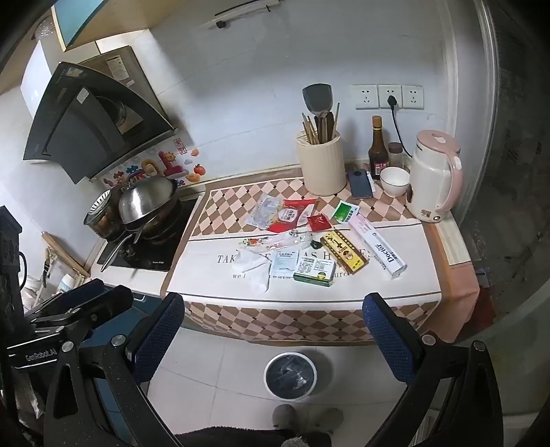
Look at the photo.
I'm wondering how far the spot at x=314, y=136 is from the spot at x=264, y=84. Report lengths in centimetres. 27.6 centimetres
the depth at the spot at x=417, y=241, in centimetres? 52.3 centimetres
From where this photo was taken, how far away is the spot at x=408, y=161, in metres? 0.676 metres
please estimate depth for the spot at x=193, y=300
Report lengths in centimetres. 62.1 centimetres
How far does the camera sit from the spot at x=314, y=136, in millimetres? 602 millimetres
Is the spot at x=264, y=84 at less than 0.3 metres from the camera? No
